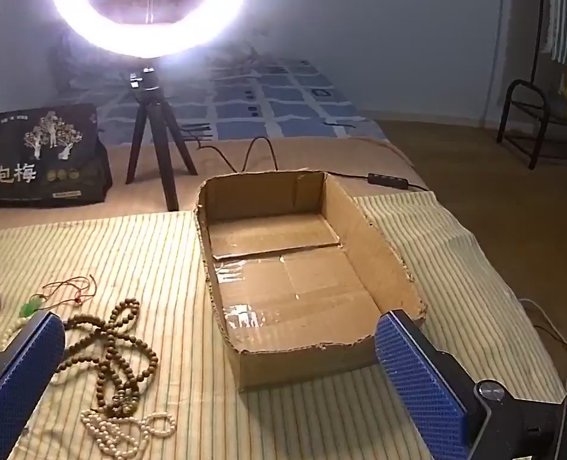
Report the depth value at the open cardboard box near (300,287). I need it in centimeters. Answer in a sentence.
It's roughly 39.2 cm from the lens.
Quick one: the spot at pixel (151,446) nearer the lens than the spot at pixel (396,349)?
No.
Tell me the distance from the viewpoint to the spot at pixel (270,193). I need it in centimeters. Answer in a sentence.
The camera is 48.3 cm from the spot at pixel (270,193).
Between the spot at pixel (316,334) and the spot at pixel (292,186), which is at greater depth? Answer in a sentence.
That's the spot at pixel (292,186).
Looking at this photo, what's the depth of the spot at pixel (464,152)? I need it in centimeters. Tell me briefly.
Somewhere near 163.1 cm.
